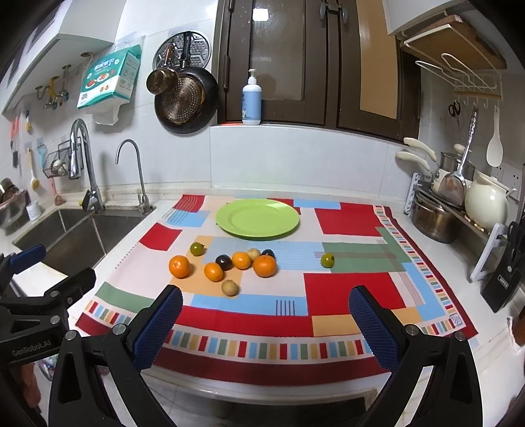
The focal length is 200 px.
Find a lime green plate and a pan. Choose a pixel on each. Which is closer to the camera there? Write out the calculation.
Lime green plate: pixel (252, 218), depth ≈ 54.6 cm
Pan: pixel (186, 108), depth ≈ 49.6 cm
Comparison: 49.6 < 54.6
Answer: pan
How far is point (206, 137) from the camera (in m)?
0.581
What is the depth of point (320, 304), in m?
0.301
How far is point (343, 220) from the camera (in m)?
0.568
